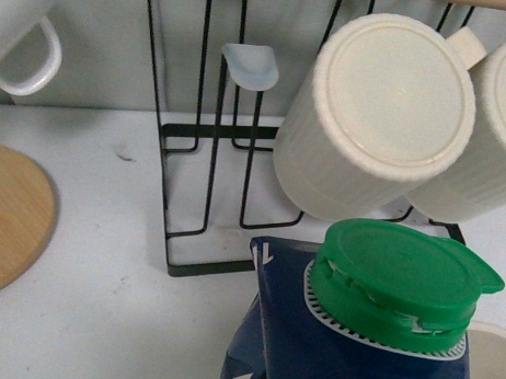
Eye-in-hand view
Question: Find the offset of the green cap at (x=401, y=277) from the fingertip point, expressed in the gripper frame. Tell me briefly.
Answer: 0.7 centimetres to the right, 2.8 centimetres up and 1.7 centimetres back.

